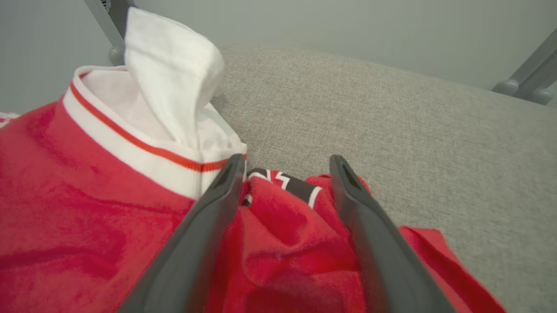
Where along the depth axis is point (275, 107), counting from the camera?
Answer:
About 6.7 inches.
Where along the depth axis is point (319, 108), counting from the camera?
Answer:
About 6.6 inches.
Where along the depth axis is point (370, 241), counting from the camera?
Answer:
About 2.6 inches.
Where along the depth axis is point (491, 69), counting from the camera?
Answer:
About 15.8 inches.
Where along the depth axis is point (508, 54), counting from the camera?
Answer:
About 14.6 inches.
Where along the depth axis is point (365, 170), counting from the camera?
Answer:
About 5.2 inches.
